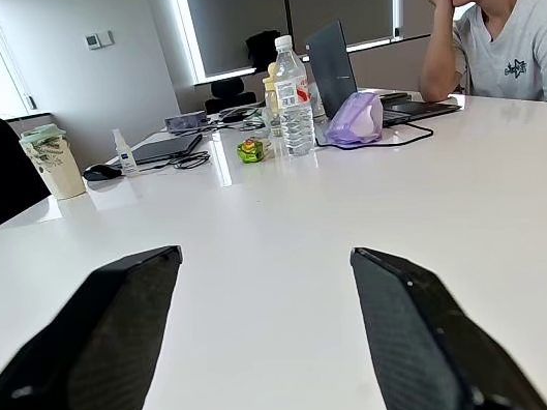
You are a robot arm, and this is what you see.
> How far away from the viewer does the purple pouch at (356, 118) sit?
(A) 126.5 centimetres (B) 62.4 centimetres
(B)
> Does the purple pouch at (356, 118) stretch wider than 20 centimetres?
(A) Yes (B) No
(B)
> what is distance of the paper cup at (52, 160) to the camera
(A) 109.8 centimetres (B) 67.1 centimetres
(B)
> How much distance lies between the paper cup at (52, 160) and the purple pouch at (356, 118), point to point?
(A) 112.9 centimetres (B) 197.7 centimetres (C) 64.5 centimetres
(C)
